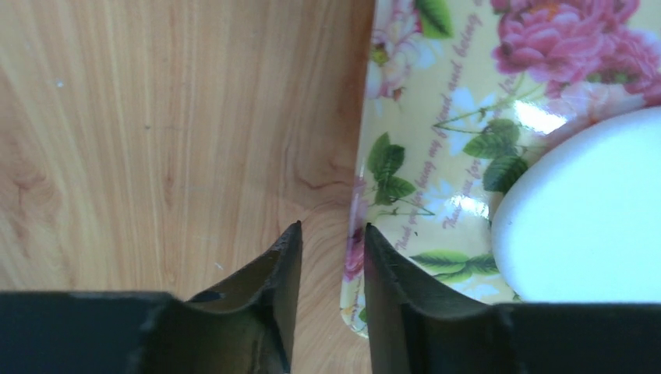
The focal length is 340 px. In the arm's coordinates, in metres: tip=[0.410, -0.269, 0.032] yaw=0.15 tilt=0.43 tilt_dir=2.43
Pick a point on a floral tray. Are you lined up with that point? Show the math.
Floral tray: at (499, 73)
Spot straight below the gripper: (342, 211)
Gap right in the image ≈ 0.052 m
Gap up in the image ≈ 0.070 m
Image right, in the arm's axes = (cos(yaw), sin(yaw)) = (cos(0.15), sin(0.15)) = (0.989, 0.149)
Image up, in the arm's axes = (-sin(yaw), cos(yaw)) = (-0.149, 0.989)
Move = gap right × image right + gap up × image up = 0.052 × (0.989, 0.149) + 0.070 × (-0.149, 0.989) = (0.041, 0.077) m
Goal = tip + move = (0.410, -0.269) + (0.041, 0.077) = (0.451, -0.192) m
Distance to move = √(0.041² + 0.077²) = 0.087 m
Lined up (within 0.02 m)? 0.087 ≥ 0.02, so no
